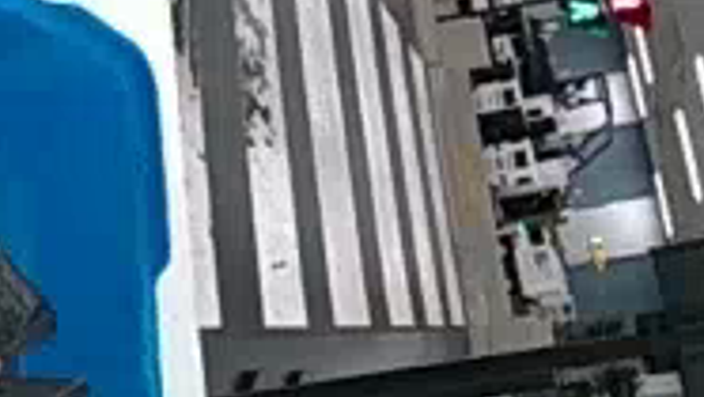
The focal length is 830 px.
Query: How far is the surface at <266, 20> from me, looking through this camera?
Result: The surface at <266, 20> sits about 10.5 feet away.
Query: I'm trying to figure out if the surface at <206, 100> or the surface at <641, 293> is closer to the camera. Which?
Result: The surface at <206, 100> is nearer.
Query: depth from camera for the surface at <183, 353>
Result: I'd say 2.0 feet.
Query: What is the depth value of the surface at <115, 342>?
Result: I'd say 1.4 feet.
